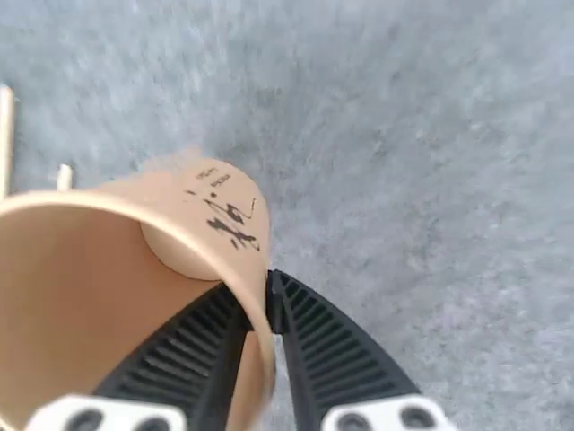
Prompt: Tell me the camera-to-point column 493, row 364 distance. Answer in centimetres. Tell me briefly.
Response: 23.4 centimeters or so.

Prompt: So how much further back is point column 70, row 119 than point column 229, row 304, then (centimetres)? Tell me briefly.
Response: Estimated 10.5 centimeters.

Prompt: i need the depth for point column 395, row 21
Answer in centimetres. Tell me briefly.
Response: About 21.9 centimeters.

